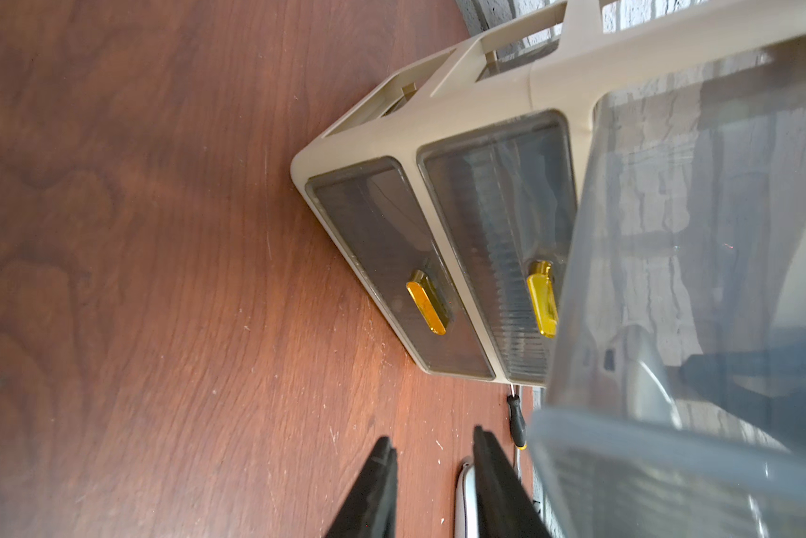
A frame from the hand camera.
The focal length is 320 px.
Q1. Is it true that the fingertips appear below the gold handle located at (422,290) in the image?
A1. yes

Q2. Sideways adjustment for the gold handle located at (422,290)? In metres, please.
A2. 0.010 metres left

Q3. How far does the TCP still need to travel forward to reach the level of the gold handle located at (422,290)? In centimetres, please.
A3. about 10.5 centimetres

